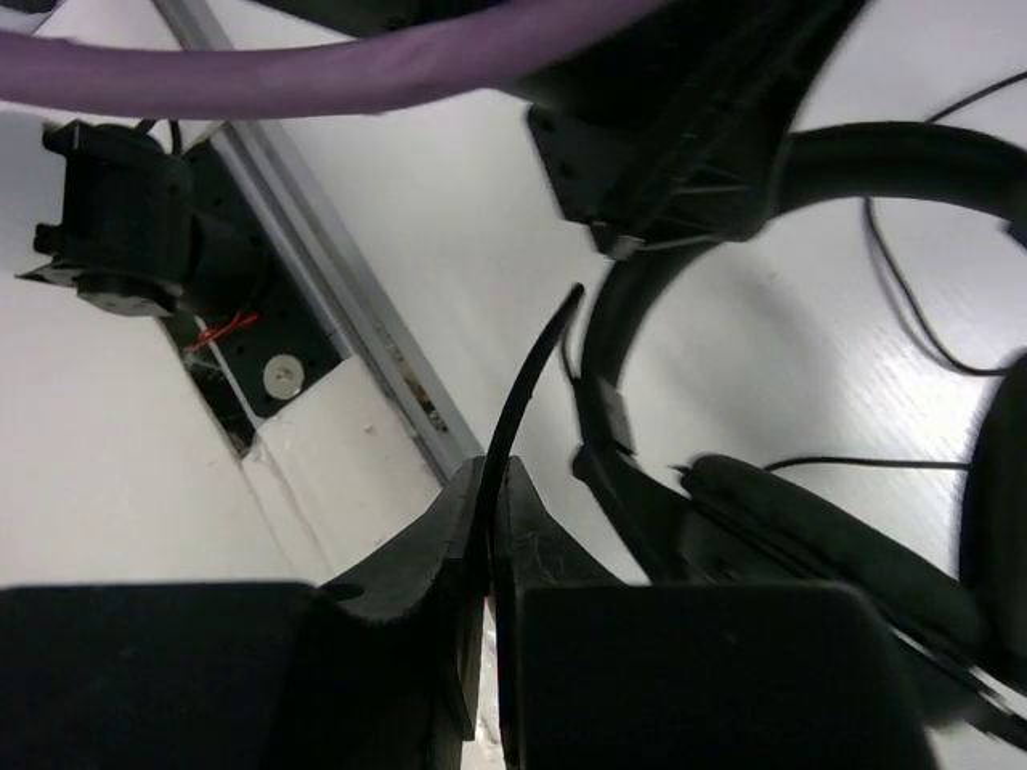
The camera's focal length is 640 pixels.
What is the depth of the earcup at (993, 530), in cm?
17.1
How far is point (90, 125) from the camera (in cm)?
28.6
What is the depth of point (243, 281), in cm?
40.3
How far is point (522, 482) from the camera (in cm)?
12.6
